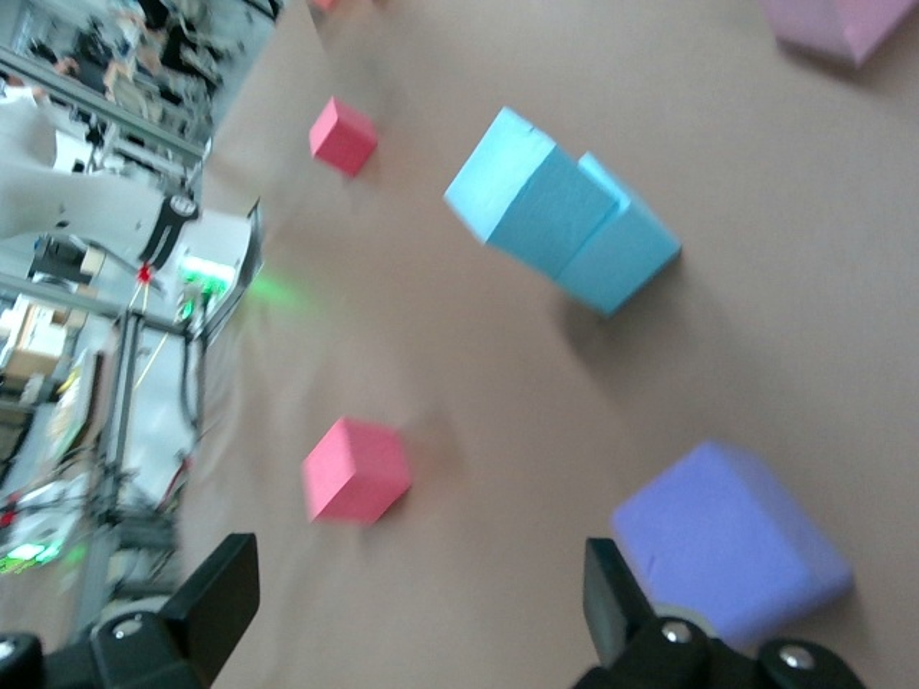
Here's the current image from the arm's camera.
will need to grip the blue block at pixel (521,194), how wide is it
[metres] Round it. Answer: It's about 0.08 metres across.
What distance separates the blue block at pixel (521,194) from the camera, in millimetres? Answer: I'd estimate 289 millimetres.
